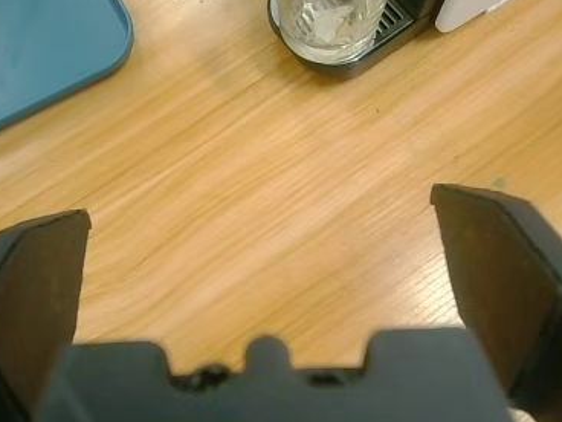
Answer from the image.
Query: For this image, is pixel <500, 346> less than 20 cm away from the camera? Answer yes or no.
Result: Yes
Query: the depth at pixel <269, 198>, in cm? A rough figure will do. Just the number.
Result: 30
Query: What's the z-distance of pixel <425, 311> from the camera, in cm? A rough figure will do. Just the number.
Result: 28
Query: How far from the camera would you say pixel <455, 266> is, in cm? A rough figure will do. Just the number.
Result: 11
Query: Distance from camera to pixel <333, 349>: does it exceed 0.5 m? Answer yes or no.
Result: No
